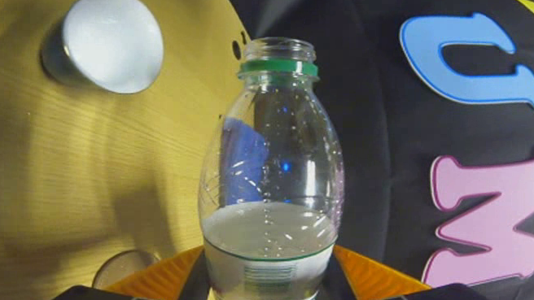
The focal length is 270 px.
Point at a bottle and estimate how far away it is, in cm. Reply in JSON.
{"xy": [273, 166], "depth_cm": 9.6}
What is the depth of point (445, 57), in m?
0.491
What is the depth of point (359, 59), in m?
0.574
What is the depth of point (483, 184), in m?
0.419
